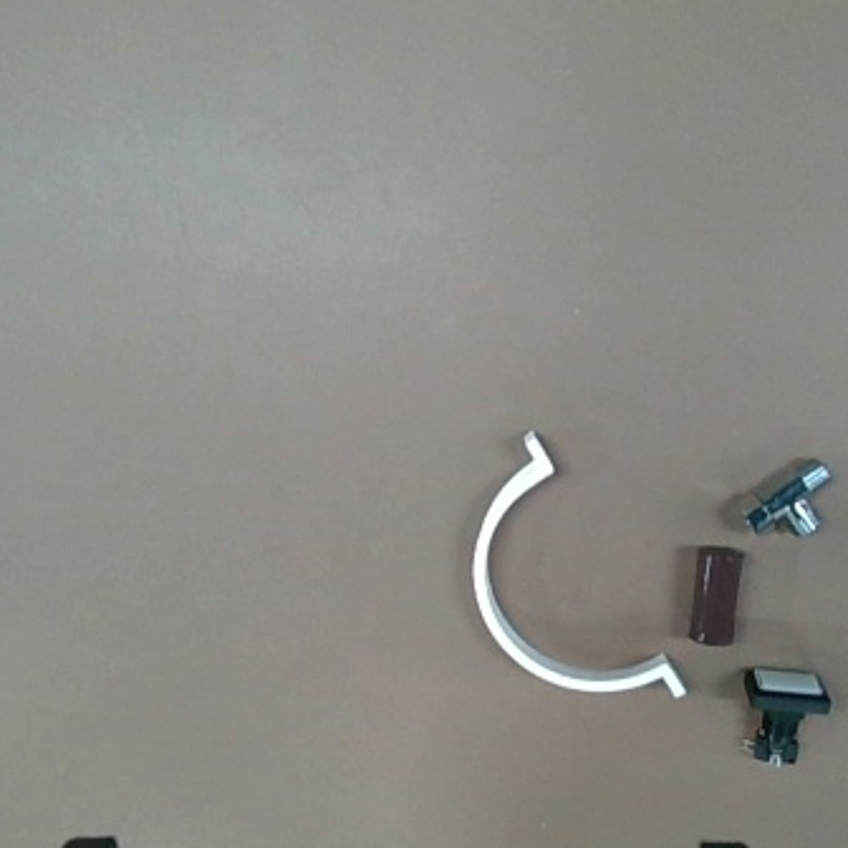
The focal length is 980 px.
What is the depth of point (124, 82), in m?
0.623
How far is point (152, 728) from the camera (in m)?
0.714
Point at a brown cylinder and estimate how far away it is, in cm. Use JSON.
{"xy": [718, 581], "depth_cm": 62.6}
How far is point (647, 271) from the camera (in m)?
0.616
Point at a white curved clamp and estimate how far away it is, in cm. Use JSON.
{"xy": [654, 670], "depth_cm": 64.6}
